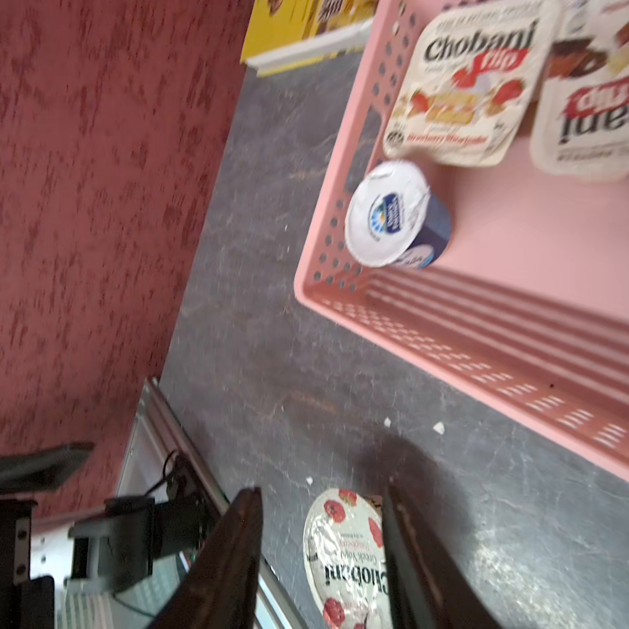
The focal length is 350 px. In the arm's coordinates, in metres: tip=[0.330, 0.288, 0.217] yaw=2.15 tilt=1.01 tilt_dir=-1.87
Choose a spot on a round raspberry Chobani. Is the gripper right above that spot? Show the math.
Round raspberry Chobani: at (342, 538)
Where the gripper would land: (536, 449)
Offset right in the picture ≈ -0.130 m
Offset up in the picture ≈ -0.069 m
Picture right, in the arm's axes = (cos(yaw), sin(yaw)) = (cos(2.15), sin(2.15)) = (-0.547, 0.837)
Picture up, in the arm's axes = (-sin(yaw), cos(yaw)) = (-0.837, -0.547)
Move = offset right · picture right + offset up · picture up = -0.130 · (-0.547, 0.837) + (-0.069) · (-0.837, -0.547) = (0.129, -0.071) m
New position = tip + move = (0.330, 0.288) + (0.129, -0.071) = (0.459, 0.217) m
Length of the move = √(0.129² + (-0.071)²) = 0.147 m
Lined up (within 0.02 m)? 0.147 ≥ 0.02, so no
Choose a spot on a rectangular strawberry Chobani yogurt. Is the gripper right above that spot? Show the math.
Rectangular strawberry Chobani yogurt: at (481, 49)
Where the gripper would land: (536, 449)
Offset right in the picture ≈ 0.014 m (measured in the arm's xy plane; from this camera angle, the point appears left of the landing spot)
Offset up in the picture ≈ 0.251 m
Picture right, in the arm's axes = (cos(yaw), sin(yaw)) = (cos(2.15), sin(2.15)) = (-0.547, 0.837)
Picture up, in the arm's axes = (-sin(yaw), cos(yaw)) = (-0.837, -0.547)
Move = offset right · picture right + offset up · picture up = 0.014 · (-0.547, 0.837) + 0.251 · (-0.837, -0.547) = (-0.218, -0.126) m
New position = tip + move = (0.330, 0.288) + (-0.218, -0.126) = (0.112, 0.162) m
Length of the move = √((-0.218)² + (-0.126)²) = 0.252 m
Lined up (within 0.02 m)? 0.252 ≥ 0.02, so no
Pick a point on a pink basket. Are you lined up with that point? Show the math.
Pink basket: at (621, 308)
Where the gripper would land: (536, 449)
Offset right in the picture ≈ 0.057 m
Offset up in the picture ≈ 0.078 m
Picture right, in the arm's axes = (cos(yaw), sin(yaw)) = (cos(2.15), sin(2.15)) = (-0.547, 0.837)
Picture up, in the arm's axes = (-sin(yaw), cos(yaw)) = (-0.837, -0.547)
Move = offset right · picture right + offset up · picture up = 0.057 · (-0.547, 0.837) + 0.078 · (-0.837, -0.547) = (-0.096, 0.005) m
New position = tip + move = (0.330, 0.288) + (-0.096, 0.005) = (0.234, 0.293) m
Length of the move = √((-0.096)² + 0.005²) = 0.096 m
Lined up (within 0.02 m)? 0.096 ≥ 0.02, so no
